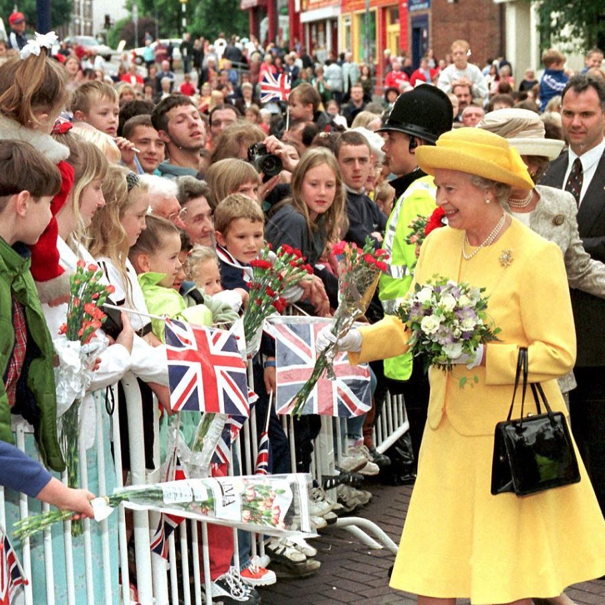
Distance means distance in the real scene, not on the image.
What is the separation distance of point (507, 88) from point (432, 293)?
89.2 feet

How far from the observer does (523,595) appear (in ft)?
29.6

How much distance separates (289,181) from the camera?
17062 millimetres

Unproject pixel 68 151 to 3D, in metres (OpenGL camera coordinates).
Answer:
(-0.84, 0.54, -8.90)

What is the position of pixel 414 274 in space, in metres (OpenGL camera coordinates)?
(0.48, 0.12, -10.52)

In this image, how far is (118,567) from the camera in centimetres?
920

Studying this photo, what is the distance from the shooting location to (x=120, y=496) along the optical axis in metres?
8.05

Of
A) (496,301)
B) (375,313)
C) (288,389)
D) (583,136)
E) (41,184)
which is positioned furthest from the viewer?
(375,313)

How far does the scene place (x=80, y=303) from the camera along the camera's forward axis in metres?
8.02

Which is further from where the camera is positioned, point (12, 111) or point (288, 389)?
point (288, 389)

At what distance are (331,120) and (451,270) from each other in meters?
18.7

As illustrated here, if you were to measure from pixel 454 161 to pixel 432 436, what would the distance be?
3.60 feet

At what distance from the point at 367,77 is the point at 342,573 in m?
60.1

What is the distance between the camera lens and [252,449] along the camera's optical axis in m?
11.9

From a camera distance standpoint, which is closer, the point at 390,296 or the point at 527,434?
the point at 527,434

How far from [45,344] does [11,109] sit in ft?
4.13

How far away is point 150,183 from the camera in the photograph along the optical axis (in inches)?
478

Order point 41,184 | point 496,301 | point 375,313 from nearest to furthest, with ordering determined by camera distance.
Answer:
point 41,184
point 496,301
point 375,313

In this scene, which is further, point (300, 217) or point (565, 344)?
point (300, 217)

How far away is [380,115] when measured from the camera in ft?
91.4

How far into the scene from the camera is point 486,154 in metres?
9.18

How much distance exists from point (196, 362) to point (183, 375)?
5.0 inches

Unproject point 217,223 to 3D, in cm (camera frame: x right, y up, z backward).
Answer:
(-44, 41, -1280)
